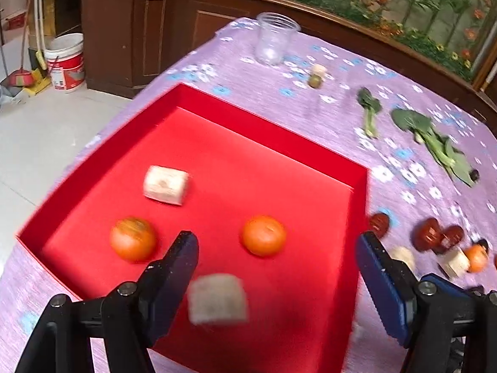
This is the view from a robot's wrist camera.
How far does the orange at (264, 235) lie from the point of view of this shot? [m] About 0.191 meters.
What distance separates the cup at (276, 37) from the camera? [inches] About 16.6 inches.
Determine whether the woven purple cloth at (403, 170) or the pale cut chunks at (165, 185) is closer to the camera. The pale cut chunks.
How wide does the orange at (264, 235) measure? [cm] About 3.4 centimeters.
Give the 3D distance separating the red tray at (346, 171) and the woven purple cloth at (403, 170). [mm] About 128 millimeters.
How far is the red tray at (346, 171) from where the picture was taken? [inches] About 11.2 inches.
